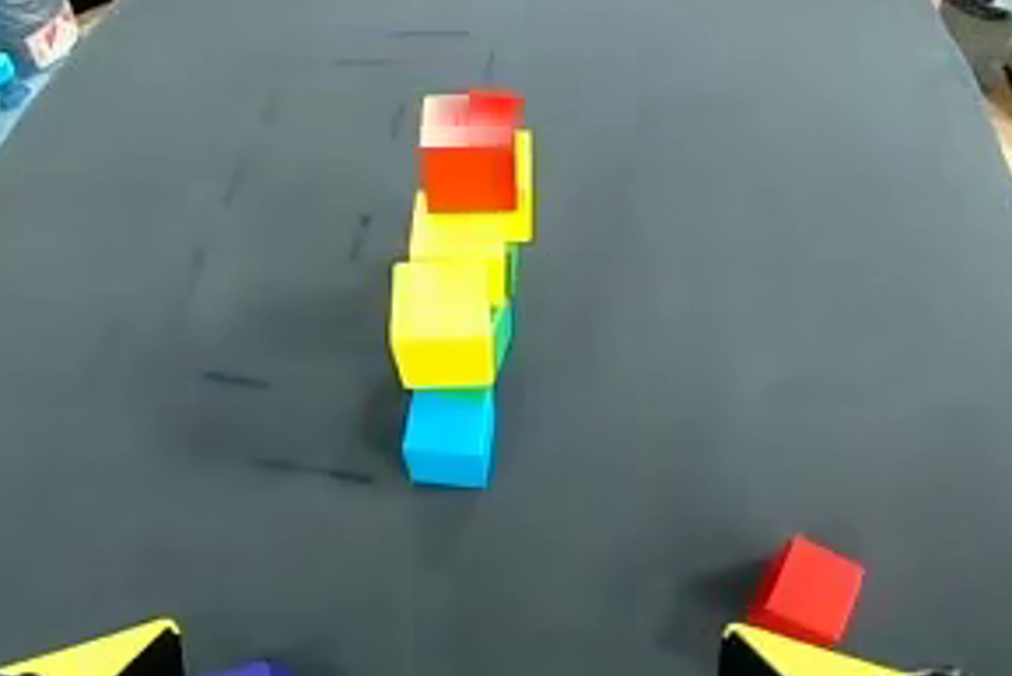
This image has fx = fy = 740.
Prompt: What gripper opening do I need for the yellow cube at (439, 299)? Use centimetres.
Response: 3.1 centimetres.

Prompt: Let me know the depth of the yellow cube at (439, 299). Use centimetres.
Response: 22.6 centimetres.

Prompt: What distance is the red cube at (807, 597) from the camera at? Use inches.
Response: 8.8 inches.

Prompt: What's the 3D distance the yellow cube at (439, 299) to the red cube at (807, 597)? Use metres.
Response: 0.161 metres.

